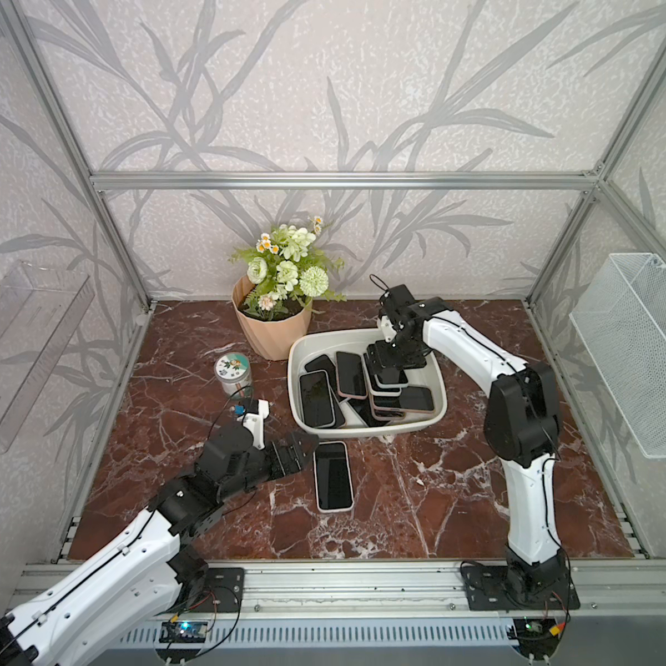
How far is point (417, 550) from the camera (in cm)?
79.8
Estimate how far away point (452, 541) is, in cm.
80.9
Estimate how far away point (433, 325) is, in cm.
68.9
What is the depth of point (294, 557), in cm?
79.5
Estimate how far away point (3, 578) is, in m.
0.727
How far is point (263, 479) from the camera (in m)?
0.689
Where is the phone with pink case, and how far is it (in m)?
(338, 497), 0.840 m
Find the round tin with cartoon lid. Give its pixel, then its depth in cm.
(233, 370), 96.5 cm
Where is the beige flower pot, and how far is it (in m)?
(267, 340), 0.991 m
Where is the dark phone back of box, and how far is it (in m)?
(322, 362), 1.075 m
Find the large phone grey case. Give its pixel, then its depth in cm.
(317, 409), 97.4 cm
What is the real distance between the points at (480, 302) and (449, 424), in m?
0.446
